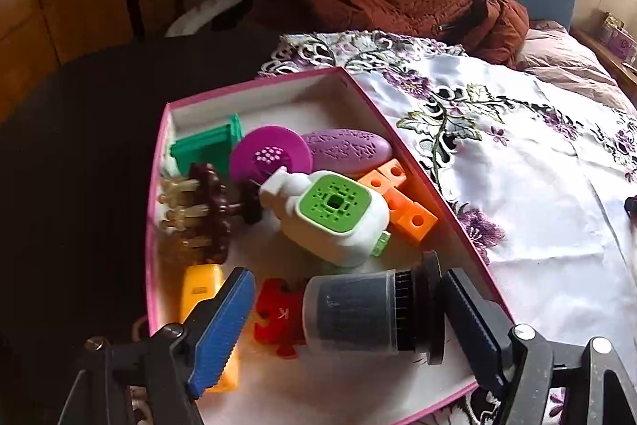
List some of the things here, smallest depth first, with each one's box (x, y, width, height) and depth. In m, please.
1. clear plastic container: [303, 270, 95, 83], 0.126 m
2. yellow plastic object: [180, 264, 60, 128], 0.142 m
3. red plastic toy: [254, 278, 51, 81], 0.156 m
4. orange plastic block: [394, 202, 43, 44], 0.189 m
5. orange plastic block: [383, 186, 30, 38], 0.192 m
6. green plastic clip: [170, 114, 73, 63], 0.205 m
7. orange plastic block: [358, 170, 35, 25], 0.205 m
8. orange plastic block: [377, 159, 30, 29], 0.216 m

